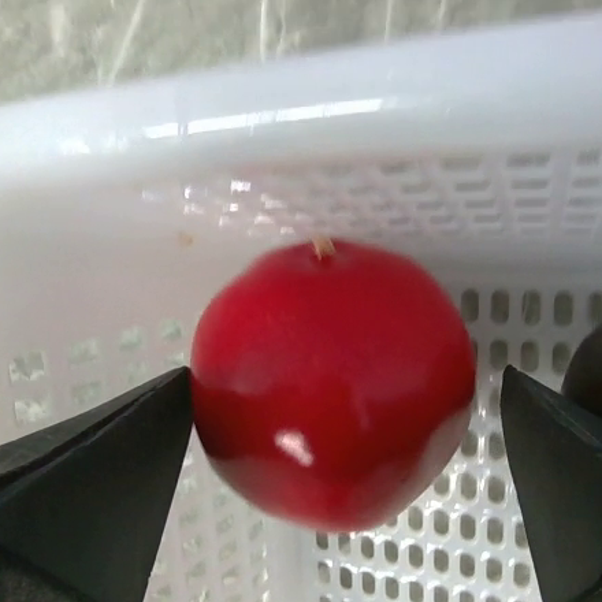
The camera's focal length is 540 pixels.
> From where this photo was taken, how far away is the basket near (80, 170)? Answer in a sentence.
The picture puts the basket at a depth of 9 cm.
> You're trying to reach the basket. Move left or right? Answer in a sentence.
Relative to my fingers, the basket is on my left.
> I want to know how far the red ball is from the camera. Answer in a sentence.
The distance from the camera to the red ball is 12 cm.
